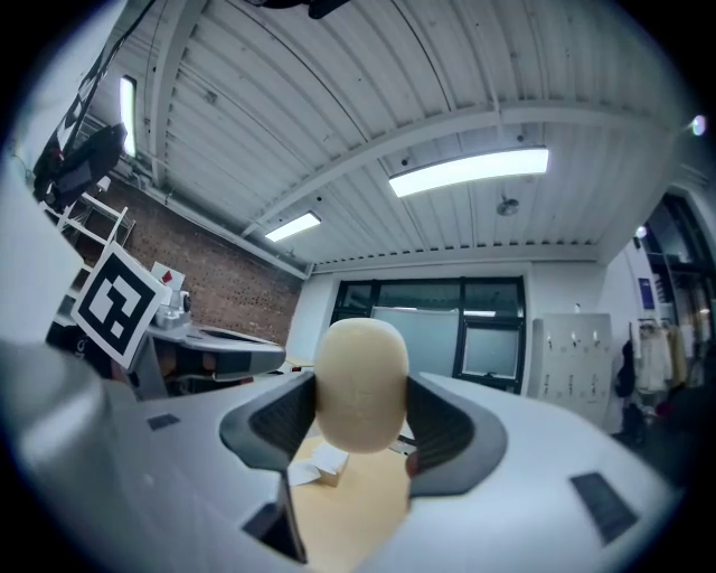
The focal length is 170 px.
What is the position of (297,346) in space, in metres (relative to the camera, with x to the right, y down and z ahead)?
(-1.399, 1.276, 3.566)

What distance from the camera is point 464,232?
1932 mm

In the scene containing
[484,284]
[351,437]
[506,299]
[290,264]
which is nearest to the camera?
[351,437]

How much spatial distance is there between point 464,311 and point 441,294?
47.3cm

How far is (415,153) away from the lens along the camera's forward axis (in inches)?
46.50

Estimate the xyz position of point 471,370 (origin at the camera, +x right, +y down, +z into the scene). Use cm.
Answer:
(155.8, 112.8, 195.6)

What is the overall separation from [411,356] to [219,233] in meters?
3.889

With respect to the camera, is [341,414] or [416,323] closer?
[341,414]

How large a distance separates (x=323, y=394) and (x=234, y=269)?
3.762 m

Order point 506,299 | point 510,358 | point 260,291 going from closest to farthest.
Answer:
point 510,358 → point 506,299 → point 260,291

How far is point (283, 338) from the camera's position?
378.4 cm

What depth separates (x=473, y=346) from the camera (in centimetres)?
206.0

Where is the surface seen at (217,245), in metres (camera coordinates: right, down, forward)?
(-2.691, -0.840, 2.601)

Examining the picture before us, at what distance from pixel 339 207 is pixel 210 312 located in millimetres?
2944

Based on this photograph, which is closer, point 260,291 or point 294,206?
point 294,206

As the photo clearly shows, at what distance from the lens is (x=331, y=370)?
0.297 feet

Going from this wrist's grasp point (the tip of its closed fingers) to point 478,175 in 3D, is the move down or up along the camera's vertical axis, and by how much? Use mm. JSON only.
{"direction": "up", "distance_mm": 839}

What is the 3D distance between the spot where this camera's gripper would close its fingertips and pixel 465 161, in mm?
1339

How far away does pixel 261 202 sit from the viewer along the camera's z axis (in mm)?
2137

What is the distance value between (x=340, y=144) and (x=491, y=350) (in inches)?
118.14

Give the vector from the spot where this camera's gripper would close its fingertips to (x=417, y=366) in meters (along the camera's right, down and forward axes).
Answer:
(0.912, 1.132, 2.289)

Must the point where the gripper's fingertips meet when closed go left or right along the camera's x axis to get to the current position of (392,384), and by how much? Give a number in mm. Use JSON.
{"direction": "right", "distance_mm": 25}

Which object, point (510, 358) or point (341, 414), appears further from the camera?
point (510, 358)

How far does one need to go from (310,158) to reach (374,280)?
2464 millimetres

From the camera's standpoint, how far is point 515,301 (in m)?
1.938

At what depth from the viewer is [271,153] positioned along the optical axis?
1.360 metres

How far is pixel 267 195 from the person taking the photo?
1.988 m
